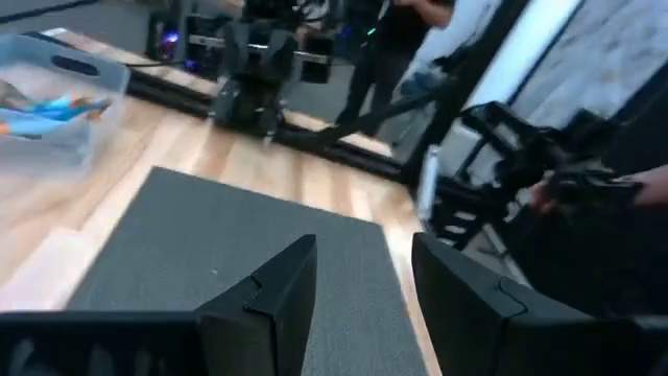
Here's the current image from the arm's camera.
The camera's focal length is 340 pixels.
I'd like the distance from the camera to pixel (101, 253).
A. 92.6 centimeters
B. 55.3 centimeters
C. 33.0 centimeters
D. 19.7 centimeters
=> C
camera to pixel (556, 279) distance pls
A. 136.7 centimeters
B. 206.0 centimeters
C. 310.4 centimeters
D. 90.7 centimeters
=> B
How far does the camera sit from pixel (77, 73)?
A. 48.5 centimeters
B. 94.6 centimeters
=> A
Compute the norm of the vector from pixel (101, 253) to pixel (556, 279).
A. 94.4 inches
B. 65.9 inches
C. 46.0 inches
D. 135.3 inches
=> A
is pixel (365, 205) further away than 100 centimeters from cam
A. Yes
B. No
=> B
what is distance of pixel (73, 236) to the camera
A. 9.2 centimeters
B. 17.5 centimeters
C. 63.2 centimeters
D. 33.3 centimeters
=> D
